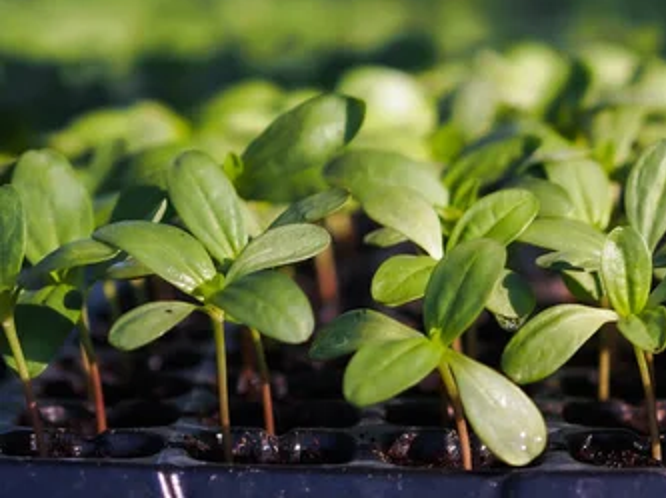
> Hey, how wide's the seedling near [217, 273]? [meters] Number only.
0.042
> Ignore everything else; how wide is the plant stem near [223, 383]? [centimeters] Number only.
0.2
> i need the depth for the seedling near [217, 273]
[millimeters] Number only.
401
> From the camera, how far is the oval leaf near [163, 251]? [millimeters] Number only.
392
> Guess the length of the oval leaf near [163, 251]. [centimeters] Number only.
2.2
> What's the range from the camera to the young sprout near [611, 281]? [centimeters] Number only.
39.3
